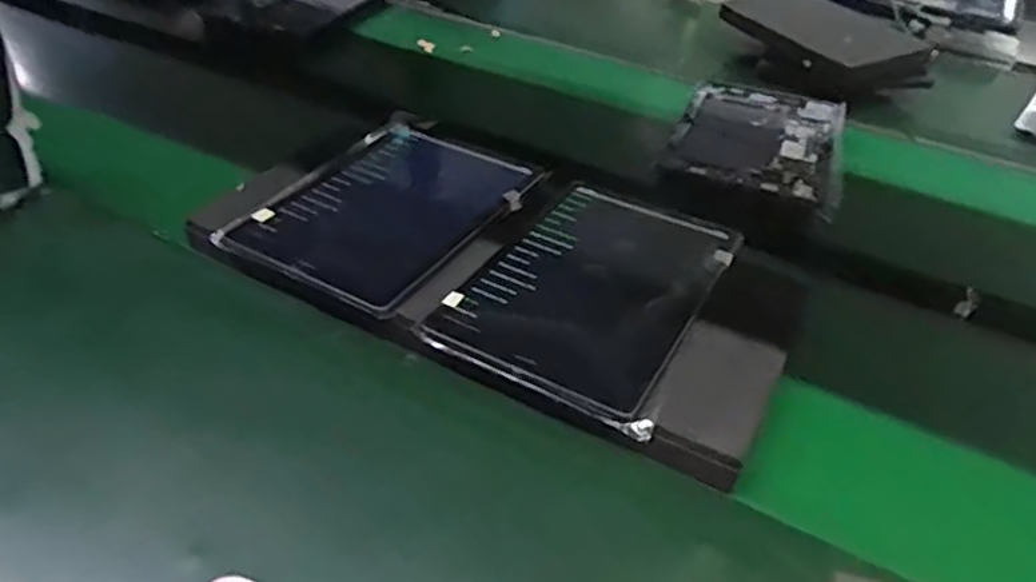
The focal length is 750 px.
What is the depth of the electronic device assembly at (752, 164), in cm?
84.1
